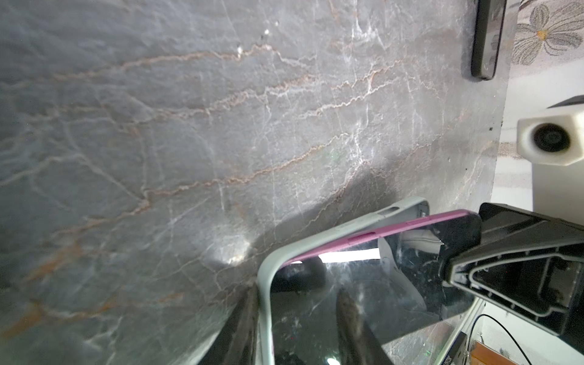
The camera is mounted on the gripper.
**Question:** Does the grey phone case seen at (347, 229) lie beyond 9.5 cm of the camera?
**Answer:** yep

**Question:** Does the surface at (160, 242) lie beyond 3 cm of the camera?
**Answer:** yep

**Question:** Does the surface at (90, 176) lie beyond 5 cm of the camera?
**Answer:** yep

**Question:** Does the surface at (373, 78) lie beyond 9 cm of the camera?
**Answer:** yep

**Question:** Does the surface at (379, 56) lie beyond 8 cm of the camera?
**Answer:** yep

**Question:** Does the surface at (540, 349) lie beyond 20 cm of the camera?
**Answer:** yep

